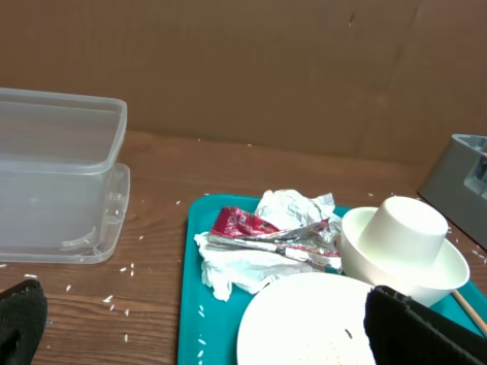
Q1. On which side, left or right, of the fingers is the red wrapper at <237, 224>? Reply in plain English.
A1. Relative to my fingers, the red wrapper at <237, 224> is on my right.

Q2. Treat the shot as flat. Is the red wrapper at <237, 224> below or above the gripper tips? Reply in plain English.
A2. The red wrapper at <237, 224> appears above the gripper tips in the shot.

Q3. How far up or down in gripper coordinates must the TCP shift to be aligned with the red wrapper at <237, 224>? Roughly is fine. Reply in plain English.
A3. In the end effector's frame, the vertical correction needed to align with the red wrapper at <237, 224> is 11 cm down.

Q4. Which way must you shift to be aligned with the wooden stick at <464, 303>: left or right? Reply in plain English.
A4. The lateral correction needed for the wooden stick at <464, 303> is to the right.

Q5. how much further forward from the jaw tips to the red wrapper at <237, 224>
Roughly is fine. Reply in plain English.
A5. Along the gripper's pointing direction, the red wrapper at <237, 224> lies ahead of the fingertips by 21 cm.

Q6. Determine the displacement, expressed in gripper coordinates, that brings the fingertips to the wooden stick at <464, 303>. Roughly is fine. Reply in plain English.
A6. Measured from the fingertips in the gripper frame, the wooden stick at <464, 303> lies 26 cm right, 19 cm down and 18 cm forward.

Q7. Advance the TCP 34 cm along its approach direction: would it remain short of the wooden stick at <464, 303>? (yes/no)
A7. No.

